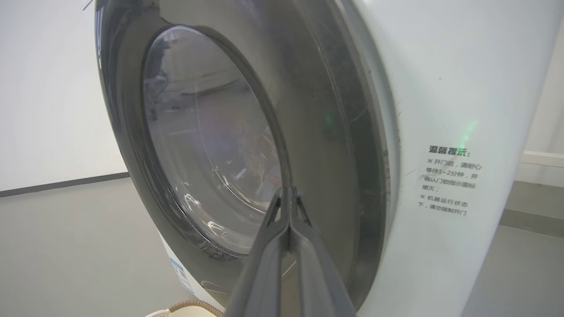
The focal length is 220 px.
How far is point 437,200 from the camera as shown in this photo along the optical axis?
5.35 inches

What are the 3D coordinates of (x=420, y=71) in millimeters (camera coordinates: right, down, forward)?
(78, -47, 119)

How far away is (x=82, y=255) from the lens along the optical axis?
2.551 ft

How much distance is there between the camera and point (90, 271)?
0.70m

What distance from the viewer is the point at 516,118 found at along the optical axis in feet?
0.33

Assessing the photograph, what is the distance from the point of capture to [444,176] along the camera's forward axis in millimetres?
129

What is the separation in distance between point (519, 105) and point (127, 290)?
2.923 feet

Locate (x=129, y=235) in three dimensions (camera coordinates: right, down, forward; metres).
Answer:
(-0.613, 0.326, 0.865)

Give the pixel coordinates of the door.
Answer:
(326,132)

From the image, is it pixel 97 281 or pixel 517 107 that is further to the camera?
pixel 97 281

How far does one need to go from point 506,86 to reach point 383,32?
2.65 inches

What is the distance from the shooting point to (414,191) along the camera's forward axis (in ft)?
0.47

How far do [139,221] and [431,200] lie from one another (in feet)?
3.69

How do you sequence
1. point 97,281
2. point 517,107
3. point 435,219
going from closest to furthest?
point 517,107 → point 435,219 → point 97,281

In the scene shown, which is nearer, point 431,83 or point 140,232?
point 431,83

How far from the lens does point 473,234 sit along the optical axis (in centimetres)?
12.9

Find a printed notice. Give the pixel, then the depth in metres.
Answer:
(449, 182), 0.129 metres

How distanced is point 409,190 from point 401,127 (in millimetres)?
43

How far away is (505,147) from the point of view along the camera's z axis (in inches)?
4.23
